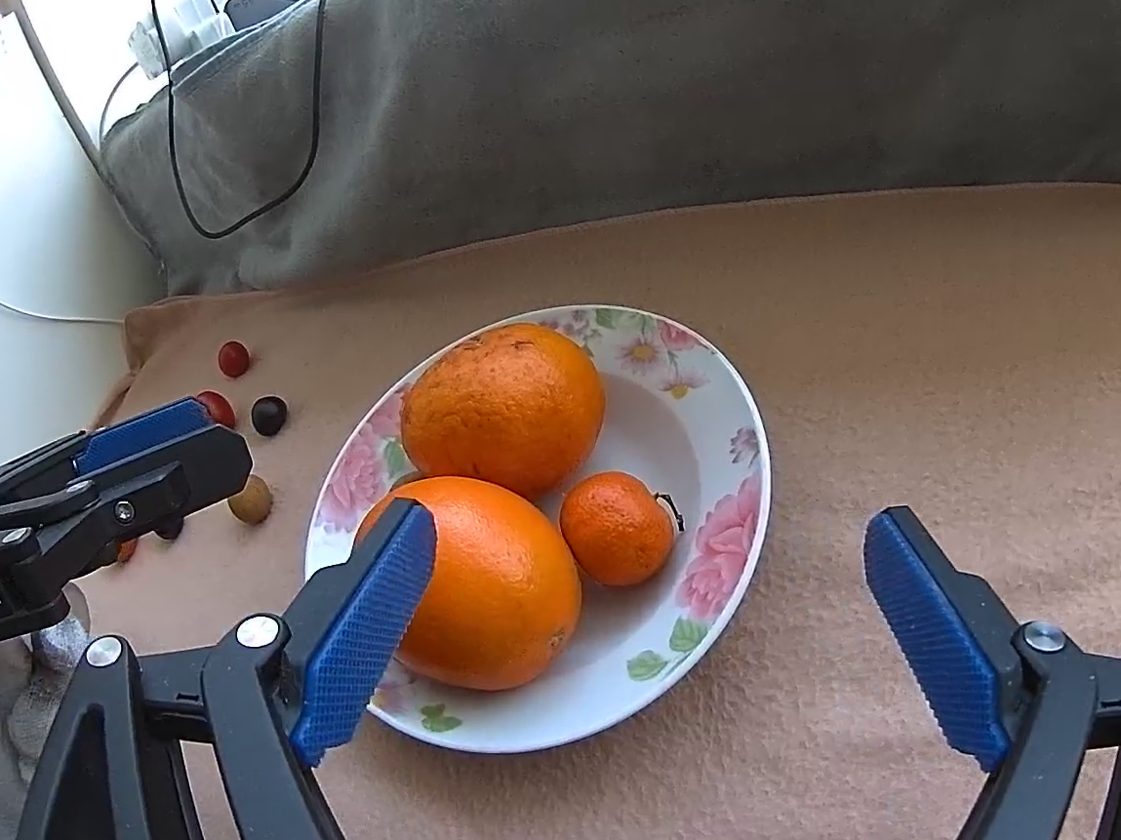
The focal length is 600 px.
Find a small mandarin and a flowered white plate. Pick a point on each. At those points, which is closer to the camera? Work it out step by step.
Small mandarin: at (619, 527), depth ≈ 17.2 cm
Flowered white plate: at (731, 415), depth ≈ 19.8 cm
Comparison: 17.2 < 19.8
Answer: small mandarin
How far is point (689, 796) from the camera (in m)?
0.136
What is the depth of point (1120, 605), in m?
0.130
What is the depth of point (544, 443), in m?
0.191
